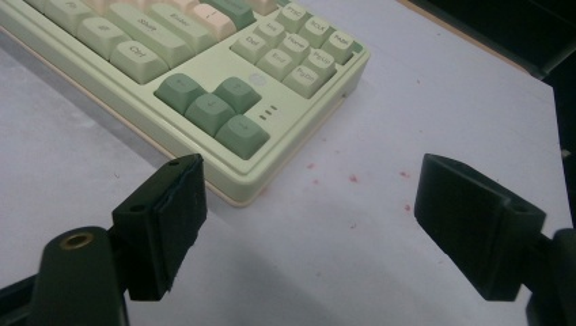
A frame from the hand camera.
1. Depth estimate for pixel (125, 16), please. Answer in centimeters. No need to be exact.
Its depth is about 16 cm.
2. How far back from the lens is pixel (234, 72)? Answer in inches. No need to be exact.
It's 7 in away.
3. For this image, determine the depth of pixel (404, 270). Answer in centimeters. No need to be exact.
Its depth is about 15 cm.
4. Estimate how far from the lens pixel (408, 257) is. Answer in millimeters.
I'd estimate 157 mm.
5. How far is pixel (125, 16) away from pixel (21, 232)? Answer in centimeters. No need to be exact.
Approximately 12 cm.
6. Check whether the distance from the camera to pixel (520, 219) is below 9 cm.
yes
